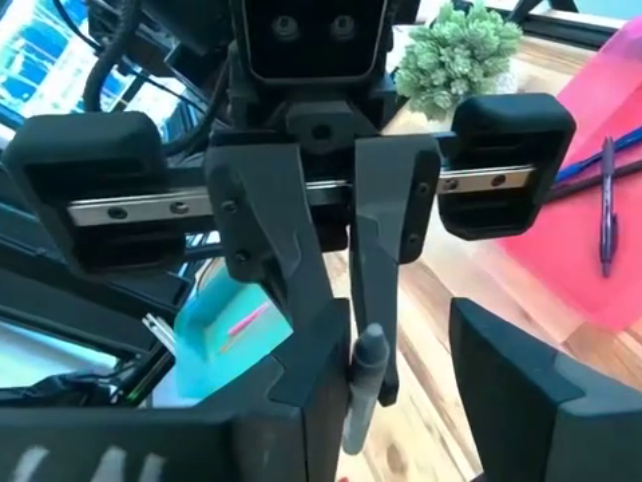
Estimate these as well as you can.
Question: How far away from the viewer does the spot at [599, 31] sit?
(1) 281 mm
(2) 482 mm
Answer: (2)

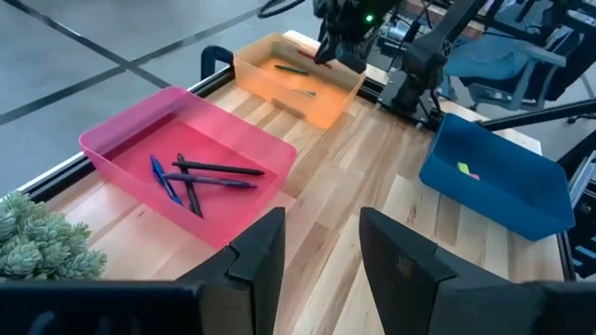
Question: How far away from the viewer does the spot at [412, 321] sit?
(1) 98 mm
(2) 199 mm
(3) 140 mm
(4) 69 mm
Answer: (4)

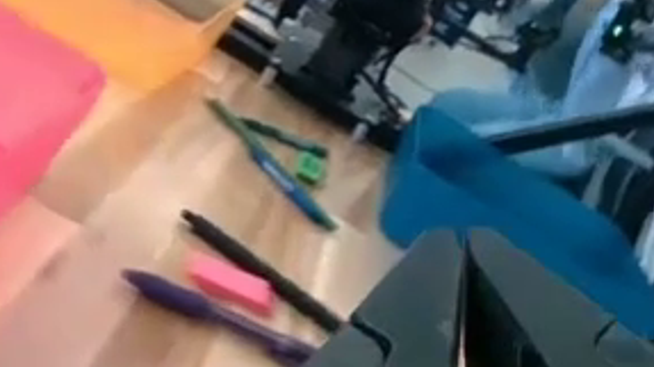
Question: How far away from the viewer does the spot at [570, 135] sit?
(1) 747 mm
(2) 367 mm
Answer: (1)

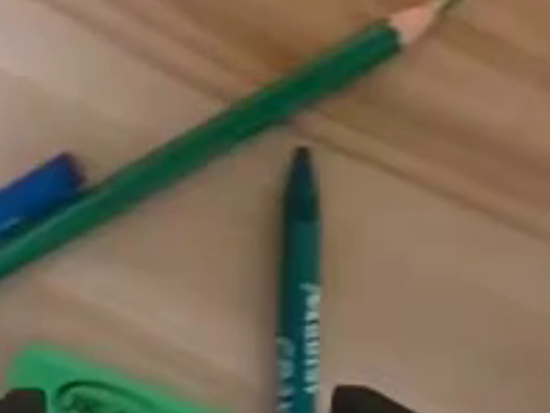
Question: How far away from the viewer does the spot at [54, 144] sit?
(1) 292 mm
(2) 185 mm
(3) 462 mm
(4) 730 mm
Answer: (2)

